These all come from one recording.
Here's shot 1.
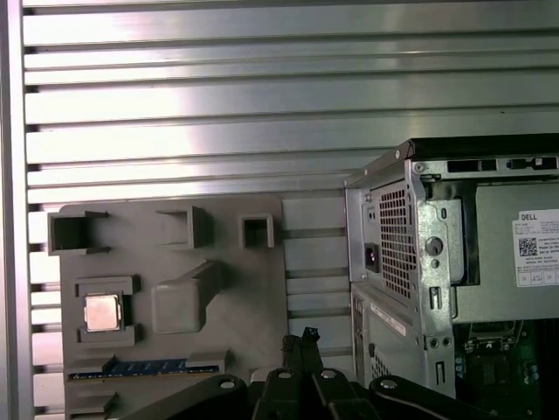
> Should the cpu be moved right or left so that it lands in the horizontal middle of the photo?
right
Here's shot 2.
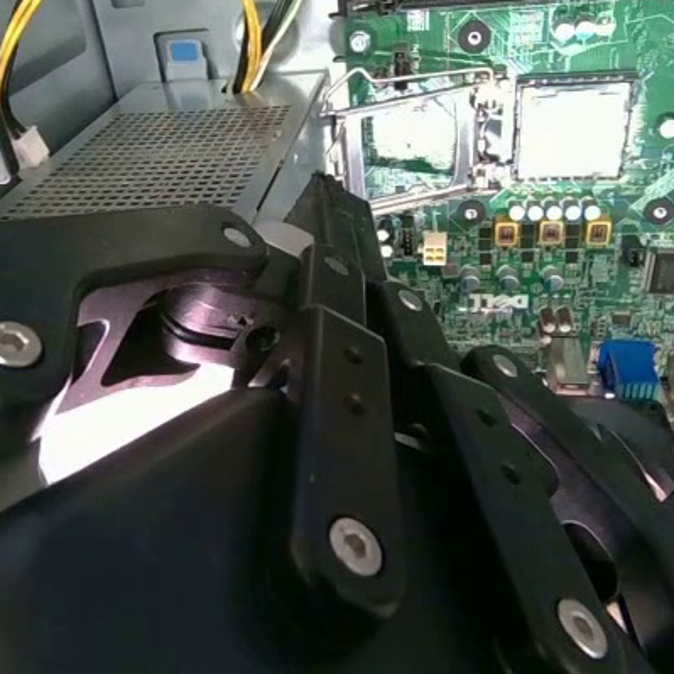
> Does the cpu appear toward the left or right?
right
